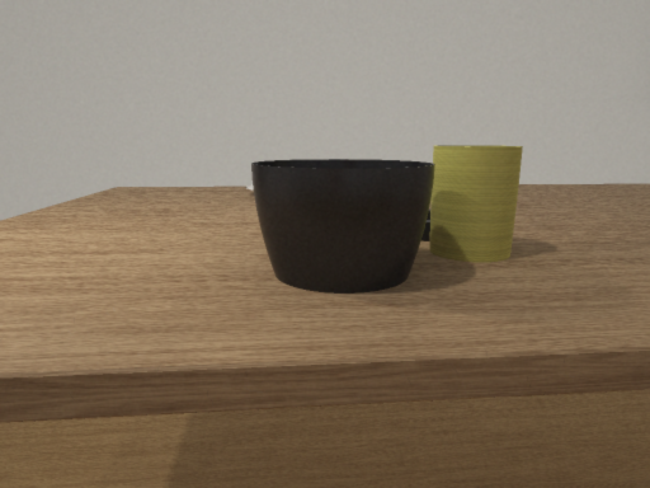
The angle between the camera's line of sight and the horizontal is 13 degrees.
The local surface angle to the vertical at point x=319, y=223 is 9 degrees.
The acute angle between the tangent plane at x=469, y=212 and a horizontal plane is 89 degrees.
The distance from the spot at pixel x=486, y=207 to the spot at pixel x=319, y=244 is 20 centimetres.
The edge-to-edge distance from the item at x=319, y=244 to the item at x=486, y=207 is 4 centimetres.
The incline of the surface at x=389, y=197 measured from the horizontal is 85 degrees.
